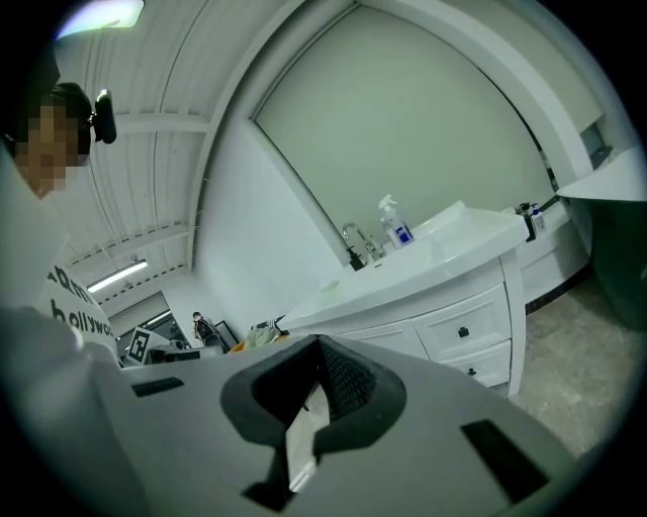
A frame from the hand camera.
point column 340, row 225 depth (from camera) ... 44 inches
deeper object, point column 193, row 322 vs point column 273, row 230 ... point column 193, row 322
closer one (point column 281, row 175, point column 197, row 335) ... point column 281, row 175
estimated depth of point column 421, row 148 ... 27 inches
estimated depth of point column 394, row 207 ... 26 inches
